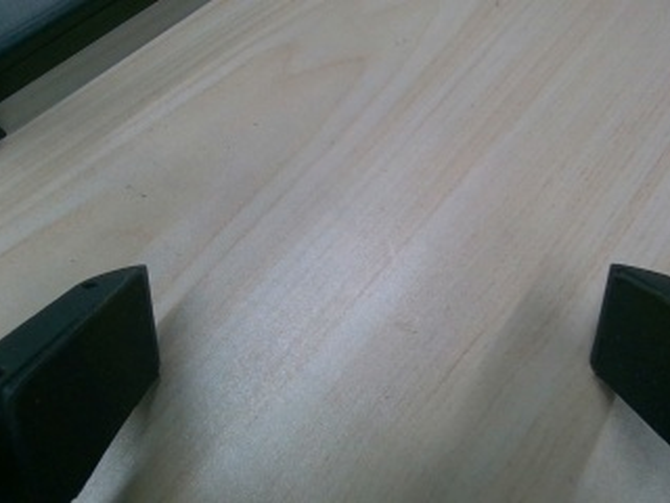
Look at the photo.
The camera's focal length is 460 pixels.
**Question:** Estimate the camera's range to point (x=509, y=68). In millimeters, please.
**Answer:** 184 mm

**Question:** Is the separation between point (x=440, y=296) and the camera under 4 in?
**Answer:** No

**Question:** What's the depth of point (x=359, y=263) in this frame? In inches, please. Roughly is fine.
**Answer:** 6 in

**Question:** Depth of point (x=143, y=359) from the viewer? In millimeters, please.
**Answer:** 92 mm

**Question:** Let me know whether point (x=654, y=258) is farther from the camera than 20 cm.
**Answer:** No

